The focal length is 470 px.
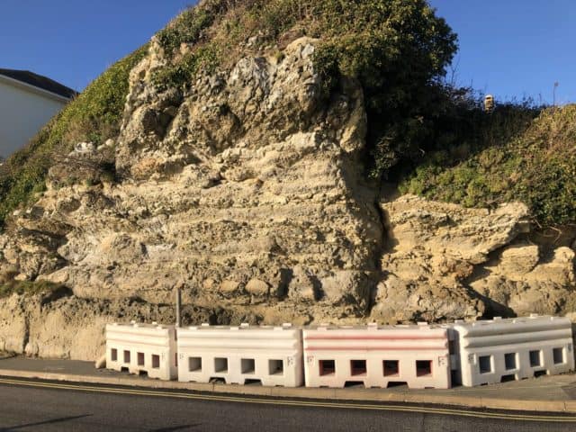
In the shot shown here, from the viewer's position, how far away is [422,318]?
949 cm

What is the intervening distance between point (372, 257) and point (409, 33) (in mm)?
5283

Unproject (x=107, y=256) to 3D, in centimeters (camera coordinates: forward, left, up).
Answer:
(1202, 460, -104)

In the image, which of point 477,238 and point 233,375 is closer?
point 233,375

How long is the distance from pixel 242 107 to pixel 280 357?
5.54 meters

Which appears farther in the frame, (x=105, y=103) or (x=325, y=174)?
(x=105, y=103)

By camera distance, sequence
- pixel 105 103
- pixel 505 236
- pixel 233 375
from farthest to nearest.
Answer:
pixel 105 103, pixel 505 236, pixel 233 375

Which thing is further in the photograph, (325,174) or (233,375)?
(325,174)

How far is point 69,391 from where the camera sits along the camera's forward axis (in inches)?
318

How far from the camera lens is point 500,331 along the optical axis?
23.9ft

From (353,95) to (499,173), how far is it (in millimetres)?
3523

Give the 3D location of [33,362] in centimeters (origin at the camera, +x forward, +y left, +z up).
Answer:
(1062, 573, -330)

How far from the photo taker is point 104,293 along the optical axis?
37.8 ft

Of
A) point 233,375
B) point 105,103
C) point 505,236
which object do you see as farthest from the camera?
point 105,103

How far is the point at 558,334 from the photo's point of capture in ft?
25.2

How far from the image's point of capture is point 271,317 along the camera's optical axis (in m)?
10.2

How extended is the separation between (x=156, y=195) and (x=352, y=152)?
16.2 ft

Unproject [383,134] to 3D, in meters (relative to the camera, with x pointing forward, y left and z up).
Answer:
(10.61, -2.16, 1.83)

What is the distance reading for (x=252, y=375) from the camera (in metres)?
7.63

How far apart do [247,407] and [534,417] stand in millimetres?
3704

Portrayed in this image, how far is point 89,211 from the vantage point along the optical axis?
12.3 meters

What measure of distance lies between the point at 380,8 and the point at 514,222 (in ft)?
18.7

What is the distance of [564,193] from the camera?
966 cm
